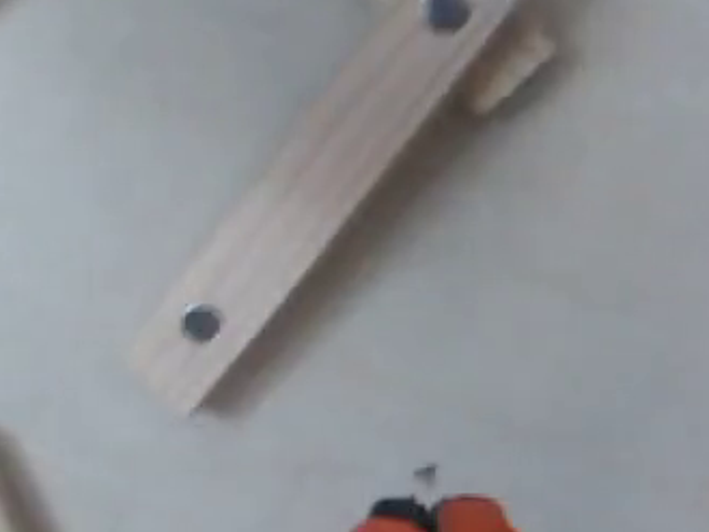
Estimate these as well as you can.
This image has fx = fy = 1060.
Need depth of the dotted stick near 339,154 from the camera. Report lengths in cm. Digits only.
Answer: 19.4
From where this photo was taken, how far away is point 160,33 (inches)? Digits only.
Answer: 8.1
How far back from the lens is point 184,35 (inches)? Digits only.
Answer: 8.1
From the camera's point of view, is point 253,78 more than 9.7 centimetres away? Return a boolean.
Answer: True
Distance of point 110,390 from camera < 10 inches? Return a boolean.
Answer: True
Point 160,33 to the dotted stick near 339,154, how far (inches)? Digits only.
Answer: 1.7
